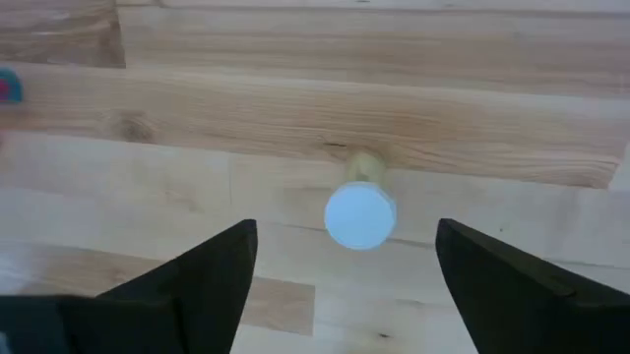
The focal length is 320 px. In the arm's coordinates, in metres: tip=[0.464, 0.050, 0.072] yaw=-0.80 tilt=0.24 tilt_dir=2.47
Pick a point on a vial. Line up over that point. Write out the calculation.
Vial: at (361, 210)
Going straight down, the gripper lands at: (350, 222)
Gap right in the image: about 0.003 m
Gap up in the image: about 0.005 m
Image right, in the arm's axes = (cos(yaw), sin(yaw)) = (cos(-0.80), sin(-0.80)) = (0.697, -0.717)
Image up, in the arm's axes = (-sin(yaw), cos(yaw)) = (0.717, 0.697)
Move = gap right * image right + gap up * image up = 0.003 * (0.697, -0.717) + 0.005 * (0.717, 0.697) = (0.006, 0.001) m
Goal = tip + move = (0.464, 0.050) + (0.006, 0.001) = (0.470, 0.051) m
Length of the move = sqrt(0.006^2 + 0.001^2) = 0.006 m
Lined up already (within 0.02 m)? 0.006 < 0.02, so yes
